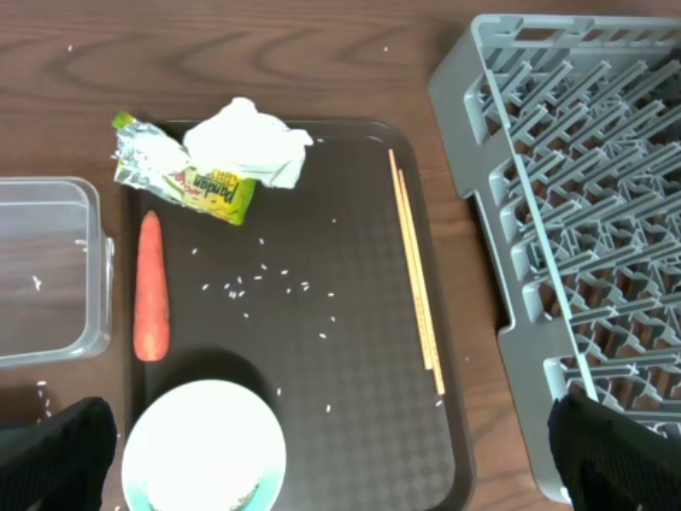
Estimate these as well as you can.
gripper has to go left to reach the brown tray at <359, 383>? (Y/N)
N

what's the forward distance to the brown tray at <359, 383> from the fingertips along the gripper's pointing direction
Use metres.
0.266

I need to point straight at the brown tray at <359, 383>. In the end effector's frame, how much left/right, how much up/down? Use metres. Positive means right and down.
0.025, 0.227

